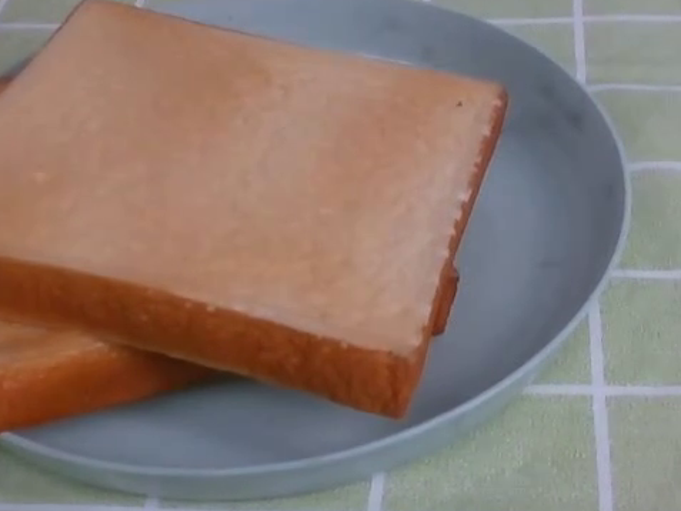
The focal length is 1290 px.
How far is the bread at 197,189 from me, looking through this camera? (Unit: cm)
28.8 centimeters
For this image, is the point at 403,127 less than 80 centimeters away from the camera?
yep
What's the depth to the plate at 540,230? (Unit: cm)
32.8 centimeters
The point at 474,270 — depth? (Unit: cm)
32.0 centimeters
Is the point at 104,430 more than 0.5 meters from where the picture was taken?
nope
